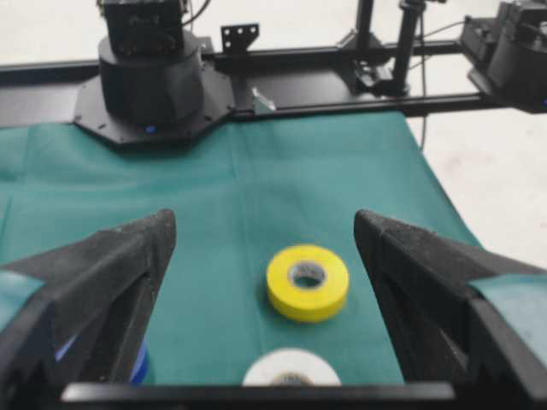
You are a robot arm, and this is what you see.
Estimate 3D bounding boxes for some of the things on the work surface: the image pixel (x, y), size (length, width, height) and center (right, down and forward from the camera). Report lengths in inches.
yellow tape roll: [306, 283], [3.0, 2.8, 0.7], [1.2, 2.8, 19.7] in

